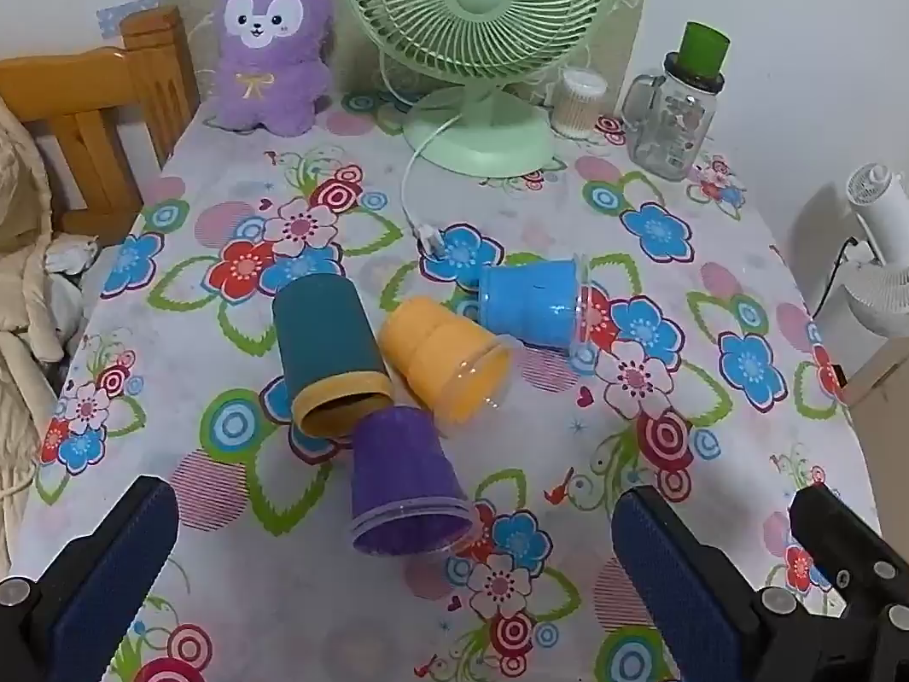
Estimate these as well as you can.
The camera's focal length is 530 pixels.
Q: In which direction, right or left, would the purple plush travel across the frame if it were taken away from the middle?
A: Left.
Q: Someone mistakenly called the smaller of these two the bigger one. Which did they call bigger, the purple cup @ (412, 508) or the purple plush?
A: The purple cup.
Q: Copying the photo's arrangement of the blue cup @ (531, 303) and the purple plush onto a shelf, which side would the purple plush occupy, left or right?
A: Left.
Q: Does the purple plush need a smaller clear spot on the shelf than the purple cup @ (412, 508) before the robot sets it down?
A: No.
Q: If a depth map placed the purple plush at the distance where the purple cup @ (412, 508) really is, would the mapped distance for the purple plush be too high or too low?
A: Too low.
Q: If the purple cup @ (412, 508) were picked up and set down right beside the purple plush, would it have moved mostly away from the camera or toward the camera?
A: Away from the camera.
